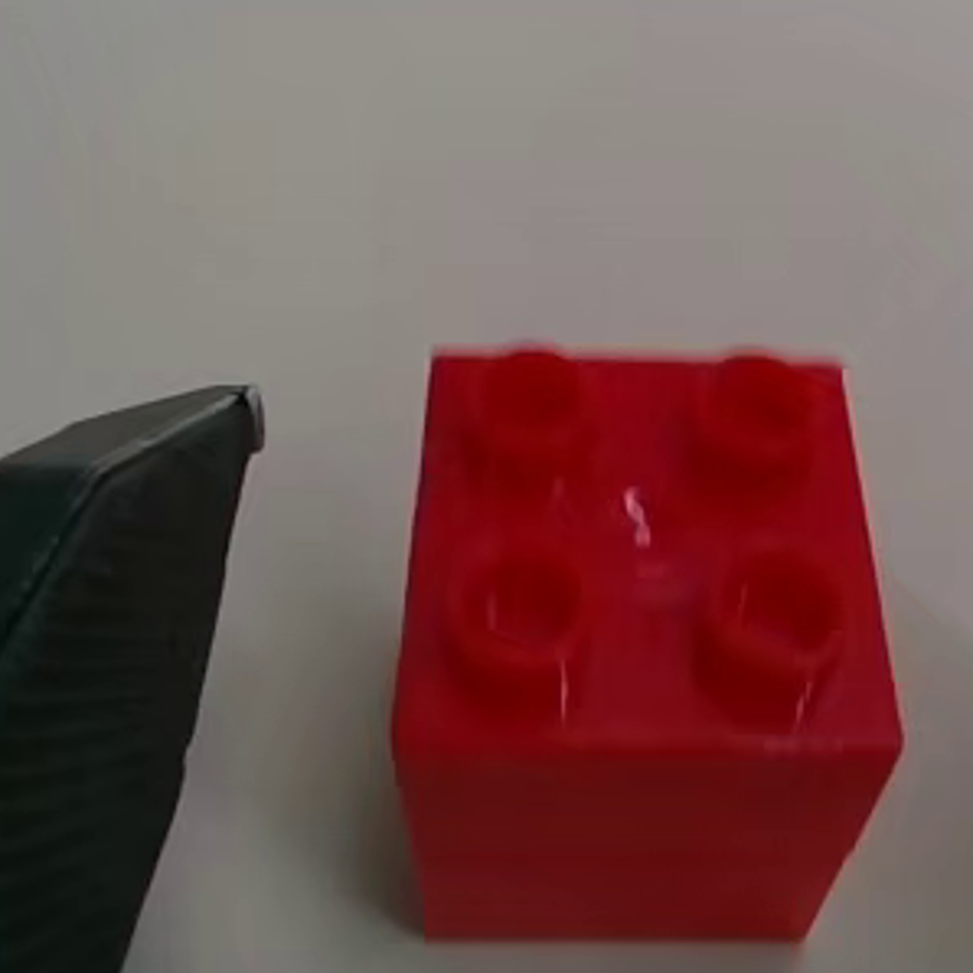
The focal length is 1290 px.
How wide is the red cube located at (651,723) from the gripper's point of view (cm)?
Probably around 3.2 cm.
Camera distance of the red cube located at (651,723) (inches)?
The red cube located at (651,723) sits about 3.2 in away.
